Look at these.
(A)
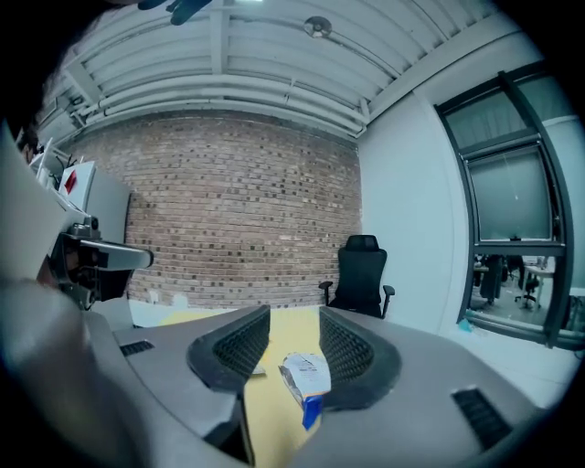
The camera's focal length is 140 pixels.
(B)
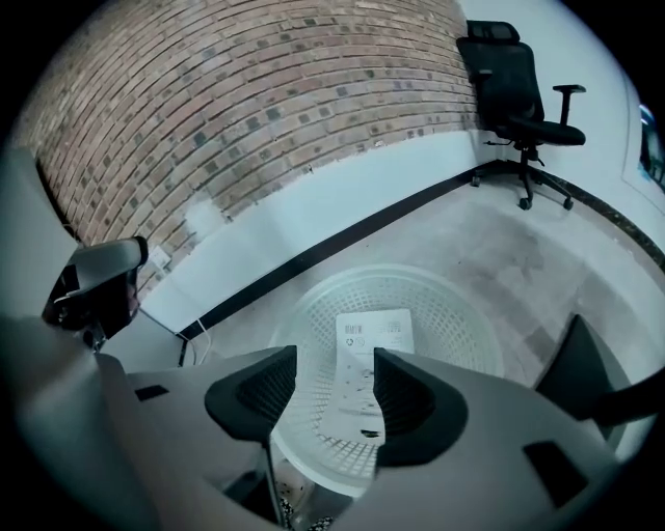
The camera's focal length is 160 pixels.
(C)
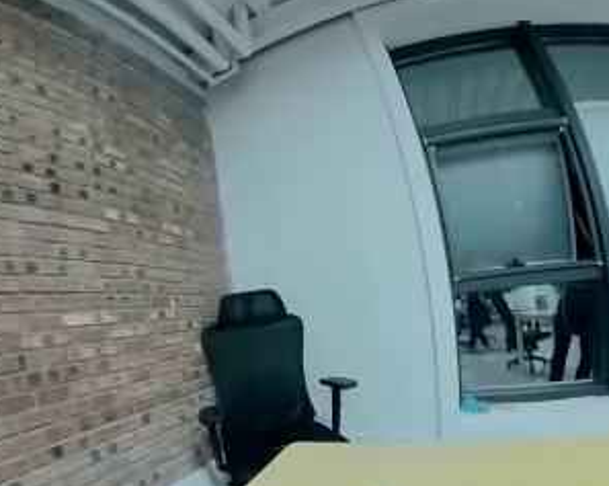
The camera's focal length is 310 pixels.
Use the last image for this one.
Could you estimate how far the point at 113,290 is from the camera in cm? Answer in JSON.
{"estimate_cm": 102}

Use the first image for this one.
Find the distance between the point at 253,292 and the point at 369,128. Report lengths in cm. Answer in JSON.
{"estimate_cm": 251}

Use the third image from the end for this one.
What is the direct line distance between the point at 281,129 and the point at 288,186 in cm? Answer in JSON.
{"estimate_cm": 75}

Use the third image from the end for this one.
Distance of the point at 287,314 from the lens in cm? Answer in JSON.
{"estimate_cm": 53}

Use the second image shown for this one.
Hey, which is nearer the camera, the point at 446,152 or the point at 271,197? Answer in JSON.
{"estimate": "point at 271,197"}

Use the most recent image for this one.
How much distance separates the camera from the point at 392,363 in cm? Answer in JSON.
{"estimate_cm": 142}

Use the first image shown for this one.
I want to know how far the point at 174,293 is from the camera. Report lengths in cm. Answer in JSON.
{"estimate_cm": 102}

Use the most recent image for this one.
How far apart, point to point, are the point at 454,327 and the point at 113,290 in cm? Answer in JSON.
{"estimate_cm": 146}

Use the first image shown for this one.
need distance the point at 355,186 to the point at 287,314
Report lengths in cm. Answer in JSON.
{"estimate_cm": 173}

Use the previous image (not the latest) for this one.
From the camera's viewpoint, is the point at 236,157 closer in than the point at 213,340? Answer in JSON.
{"estimate": true}

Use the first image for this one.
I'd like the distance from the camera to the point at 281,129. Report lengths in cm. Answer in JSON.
{"estimate_cm": 136}

